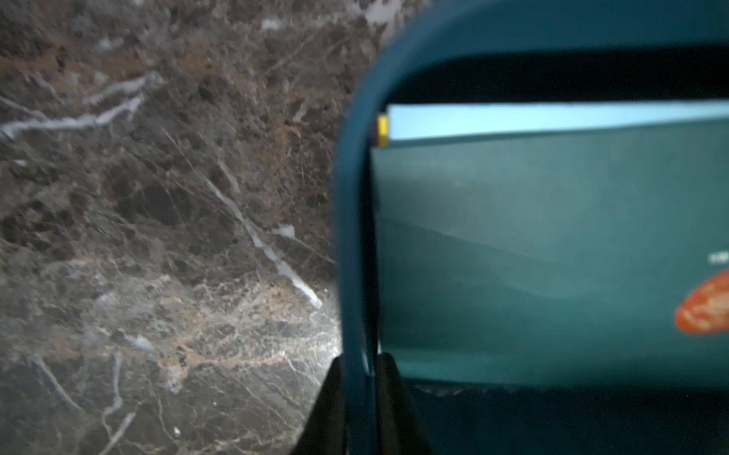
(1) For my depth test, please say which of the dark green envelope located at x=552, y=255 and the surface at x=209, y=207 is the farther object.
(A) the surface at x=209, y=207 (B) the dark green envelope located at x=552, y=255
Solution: A
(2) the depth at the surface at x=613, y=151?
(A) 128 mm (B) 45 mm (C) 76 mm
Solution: C
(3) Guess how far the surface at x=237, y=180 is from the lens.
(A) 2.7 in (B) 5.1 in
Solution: B
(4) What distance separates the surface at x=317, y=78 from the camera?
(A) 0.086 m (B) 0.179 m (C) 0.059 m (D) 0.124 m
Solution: D
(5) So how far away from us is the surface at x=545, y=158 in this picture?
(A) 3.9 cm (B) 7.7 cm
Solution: B
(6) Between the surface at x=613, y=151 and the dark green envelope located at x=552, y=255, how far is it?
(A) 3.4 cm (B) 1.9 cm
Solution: A
